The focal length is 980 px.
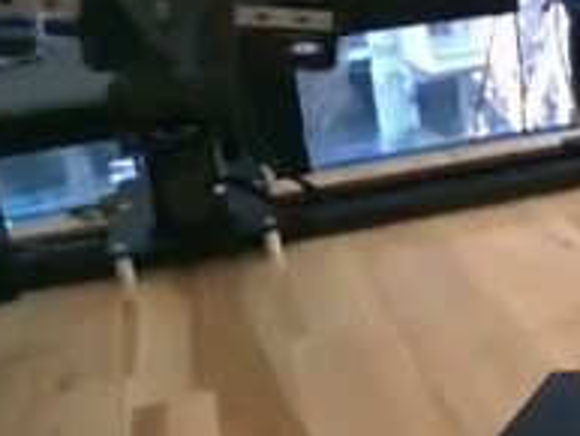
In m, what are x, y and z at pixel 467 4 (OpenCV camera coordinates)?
(0.228, -0.273, 1.235)

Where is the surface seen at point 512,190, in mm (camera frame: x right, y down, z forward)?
(184, -23, 790)

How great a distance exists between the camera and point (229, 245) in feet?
2.482

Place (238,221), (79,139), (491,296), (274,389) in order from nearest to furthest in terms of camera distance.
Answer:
(274,389) < (491,296) < (238,221) < (79,139)

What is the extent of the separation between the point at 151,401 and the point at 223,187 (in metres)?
0.257

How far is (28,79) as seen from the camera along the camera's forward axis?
123.7 cm

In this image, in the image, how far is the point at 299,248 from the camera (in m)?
0.758

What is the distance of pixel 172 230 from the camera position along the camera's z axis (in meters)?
0.767

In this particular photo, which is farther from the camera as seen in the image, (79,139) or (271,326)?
(79,139)

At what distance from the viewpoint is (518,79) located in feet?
10.992

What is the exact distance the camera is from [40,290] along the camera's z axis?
76.3 cm

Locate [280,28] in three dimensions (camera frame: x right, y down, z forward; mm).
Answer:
(-2, -100, 534)

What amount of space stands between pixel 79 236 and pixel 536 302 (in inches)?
15.22

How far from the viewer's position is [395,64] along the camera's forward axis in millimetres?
3416

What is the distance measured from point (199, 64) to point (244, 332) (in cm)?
19.7

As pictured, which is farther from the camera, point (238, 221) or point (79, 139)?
point (79, 139)

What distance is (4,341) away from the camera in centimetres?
67.9

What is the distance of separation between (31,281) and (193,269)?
0.115 metres

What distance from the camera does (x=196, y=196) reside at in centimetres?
77.0

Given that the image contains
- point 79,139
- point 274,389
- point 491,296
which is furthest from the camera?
point 79,139

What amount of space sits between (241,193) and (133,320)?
164 millimetres

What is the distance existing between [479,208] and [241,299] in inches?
8.49

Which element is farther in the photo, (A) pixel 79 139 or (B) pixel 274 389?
(A) pixel 79 139
